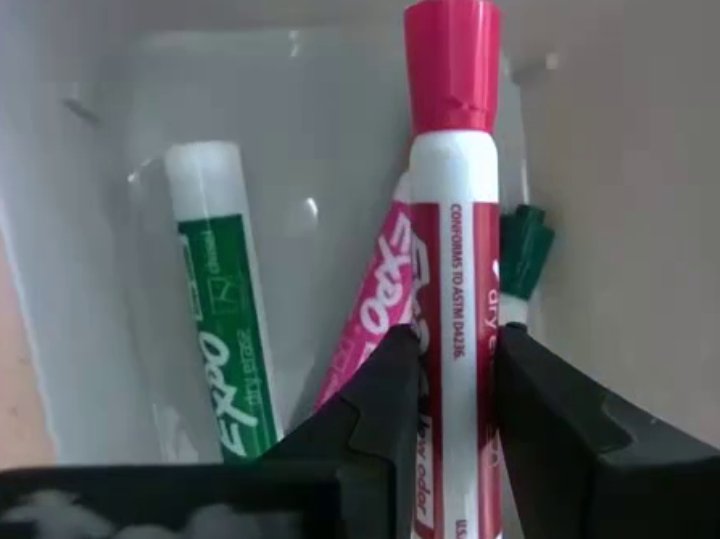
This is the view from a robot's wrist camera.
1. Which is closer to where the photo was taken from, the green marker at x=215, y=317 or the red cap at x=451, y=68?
That's the red cap.
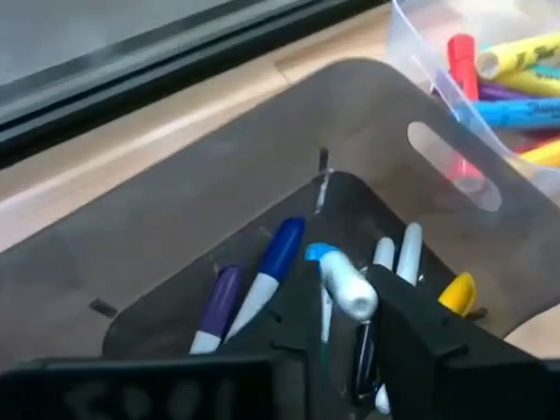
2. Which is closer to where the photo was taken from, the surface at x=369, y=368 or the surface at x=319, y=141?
That's the surface at x=369, y=368.
